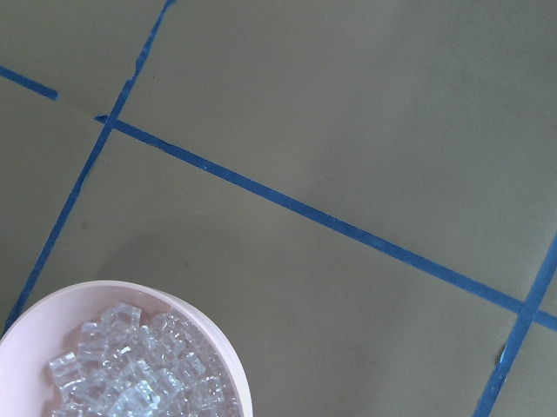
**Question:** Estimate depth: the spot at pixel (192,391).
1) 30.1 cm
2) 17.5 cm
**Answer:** 1

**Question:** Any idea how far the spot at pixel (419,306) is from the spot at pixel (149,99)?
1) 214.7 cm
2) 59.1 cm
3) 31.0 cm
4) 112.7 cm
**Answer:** 3

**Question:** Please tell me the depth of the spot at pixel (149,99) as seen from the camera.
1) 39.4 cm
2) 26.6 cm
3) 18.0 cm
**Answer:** 1

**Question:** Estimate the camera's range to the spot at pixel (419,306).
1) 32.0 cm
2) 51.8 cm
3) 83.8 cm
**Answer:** 1

